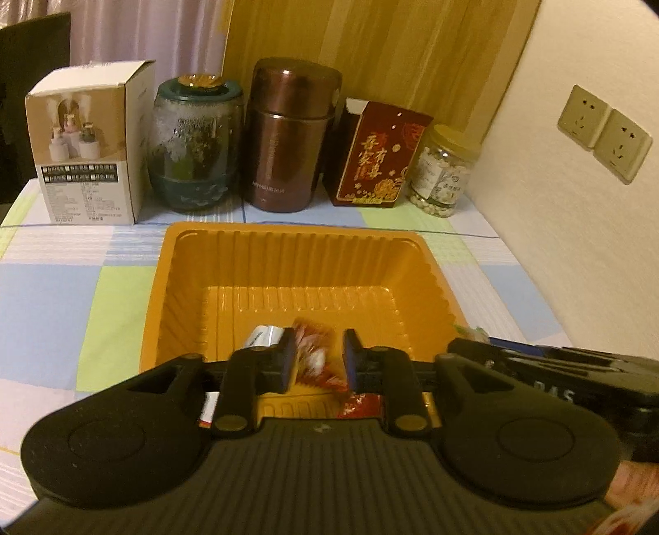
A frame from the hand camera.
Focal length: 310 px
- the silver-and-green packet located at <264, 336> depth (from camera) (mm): 260
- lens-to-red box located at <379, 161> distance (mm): 414
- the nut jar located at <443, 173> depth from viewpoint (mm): 457
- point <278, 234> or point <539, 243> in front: point <278, 234>
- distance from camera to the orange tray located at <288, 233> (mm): 298
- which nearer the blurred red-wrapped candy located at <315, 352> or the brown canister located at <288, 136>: blurred red-wrapped candy
